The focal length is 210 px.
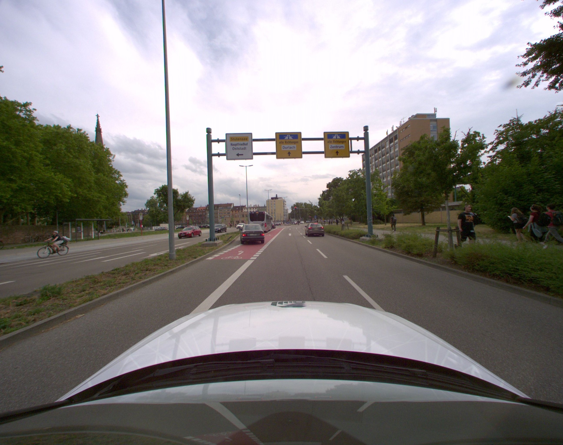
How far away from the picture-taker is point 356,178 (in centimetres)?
4405

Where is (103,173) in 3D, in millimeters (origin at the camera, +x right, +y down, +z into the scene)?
(-34115, -8784, 39443)

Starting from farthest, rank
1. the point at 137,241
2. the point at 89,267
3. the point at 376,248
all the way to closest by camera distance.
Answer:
1. the point at 137,241
2. the point at 376,248
3. the point at 89,267

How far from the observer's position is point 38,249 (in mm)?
17538

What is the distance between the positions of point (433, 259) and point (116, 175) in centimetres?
5524

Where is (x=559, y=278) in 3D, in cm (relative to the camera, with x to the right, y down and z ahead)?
(486, 100, 373)

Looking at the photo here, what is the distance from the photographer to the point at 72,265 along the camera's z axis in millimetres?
9677

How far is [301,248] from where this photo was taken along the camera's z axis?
1210 centimetres

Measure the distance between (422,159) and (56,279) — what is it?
40.5 ft

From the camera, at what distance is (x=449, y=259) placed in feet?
22.5

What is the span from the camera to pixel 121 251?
49.5ft

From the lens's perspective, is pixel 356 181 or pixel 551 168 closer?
pixel 551 168

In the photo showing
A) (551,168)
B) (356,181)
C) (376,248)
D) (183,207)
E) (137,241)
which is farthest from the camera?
(183,207)

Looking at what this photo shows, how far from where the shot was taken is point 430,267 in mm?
6662

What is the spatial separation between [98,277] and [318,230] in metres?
17.9

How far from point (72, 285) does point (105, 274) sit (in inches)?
42.8

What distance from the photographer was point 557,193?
13.9 metres

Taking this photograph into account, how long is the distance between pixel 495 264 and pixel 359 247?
7.20 m

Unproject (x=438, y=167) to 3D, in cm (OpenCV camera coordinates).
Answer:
(503, -173, 690)

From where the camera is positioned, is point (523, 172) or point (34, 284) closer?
point (34, 284)

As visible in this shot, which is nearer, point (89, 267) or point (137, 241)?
point (89, 267)

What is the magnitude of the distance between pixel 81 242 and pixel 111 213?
97.4 feet

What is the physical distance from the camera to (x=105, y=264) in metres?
9.36
